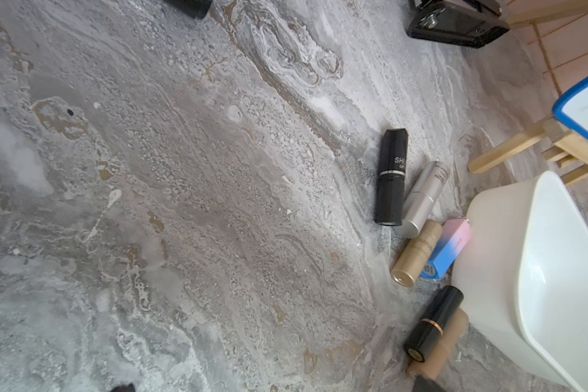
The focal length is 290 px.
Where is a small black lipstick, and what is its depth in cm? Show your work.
Location: (394, 141)
Edge pixels: (387, 225), (394, 129)
Size in pixels = √((394 − 387)² + (225 − 129)²) = 96 px
True size ≈ 7.6 cm
Distance from the camera = focal length × true size ÷ size in pixels = 290 × 7.6 ÷ 96 = 23.0 cm
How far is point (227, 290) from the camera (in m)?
0.176
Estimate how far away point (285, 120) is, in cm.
20.3
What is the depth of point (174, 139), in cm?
16.4
